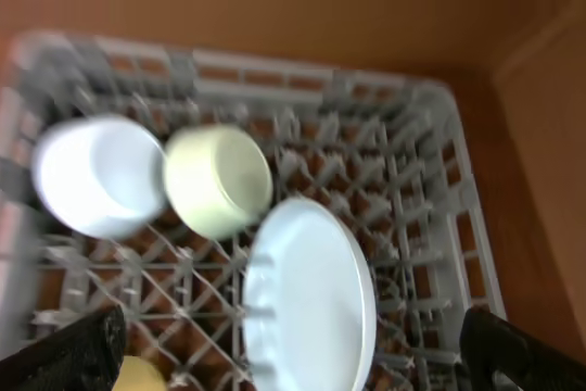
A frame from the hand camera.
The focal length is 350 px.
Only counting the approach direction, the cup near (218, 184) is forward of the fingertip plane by 8.8 in.
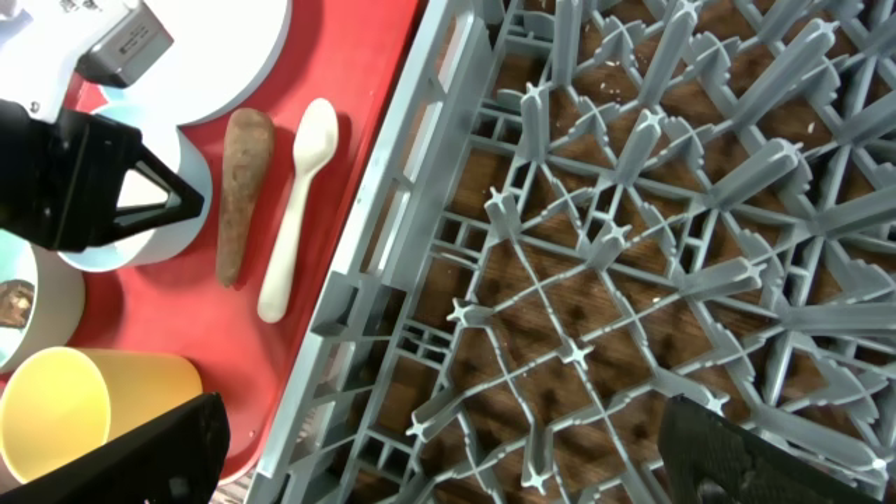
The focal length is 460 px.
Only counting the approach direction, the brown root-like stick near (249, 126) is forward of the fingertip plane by 9.7 in.
